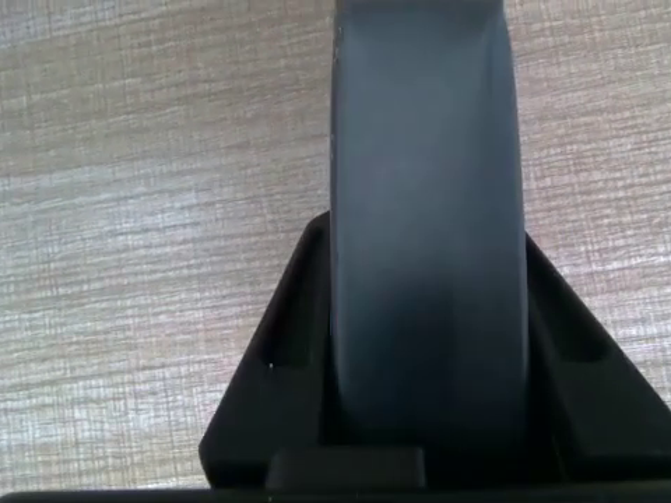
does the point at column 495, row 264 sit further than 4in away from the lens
No
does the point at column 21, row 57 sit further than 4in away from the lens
Yes
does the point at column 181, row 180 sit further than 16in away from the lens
No
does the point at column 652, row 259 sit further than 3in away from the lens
Yes
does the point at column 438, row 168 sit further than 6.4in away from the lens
No
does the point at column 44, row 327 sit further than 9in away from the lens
No
